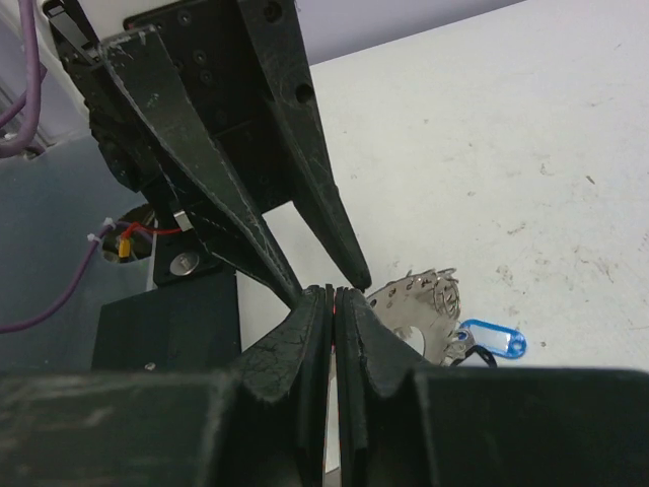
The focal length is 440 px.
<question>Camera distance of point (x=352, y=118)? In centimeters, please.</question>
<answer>Looks like 56 cm.</answer>
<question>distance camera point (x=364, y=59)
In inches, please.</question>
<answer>That's 26 in.</answer>
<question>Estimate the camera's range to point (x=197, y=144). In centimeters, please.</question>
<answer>About 17 cm from the camera.</answer>
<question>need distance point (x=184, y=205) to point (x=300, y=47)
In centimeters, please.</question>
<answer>9 cm</answer>
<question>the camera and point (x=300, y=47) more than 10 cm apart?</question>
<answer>Yes</answer>
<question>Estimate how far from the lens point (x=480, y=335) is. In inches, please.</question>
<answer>I'd say 13 in.</answer>
